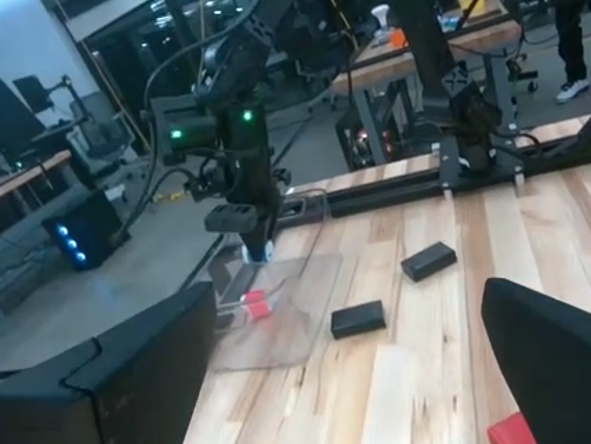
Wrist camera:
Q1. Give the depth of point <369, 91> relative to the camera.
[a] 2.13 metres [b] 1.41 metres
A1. [a]

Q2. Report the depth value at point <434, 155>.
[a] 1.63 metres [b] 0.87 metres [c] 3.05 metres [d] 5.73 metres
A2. [b]

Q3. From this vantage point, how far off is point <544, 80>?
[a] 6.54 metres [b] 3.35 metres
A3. [b]

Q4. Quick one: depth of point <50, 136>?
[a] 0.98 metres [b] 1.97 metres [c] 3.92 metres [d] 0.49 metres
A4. [c]

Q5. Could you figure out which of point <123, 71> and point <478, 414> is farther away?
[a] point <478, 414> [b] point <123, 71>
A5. [b]

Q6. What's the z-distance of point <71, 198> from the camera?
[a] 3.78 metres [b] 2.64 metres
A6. [a]

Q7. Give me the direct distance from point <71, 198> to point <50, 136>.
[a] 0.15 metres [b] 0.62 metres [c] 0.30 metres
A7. [b]

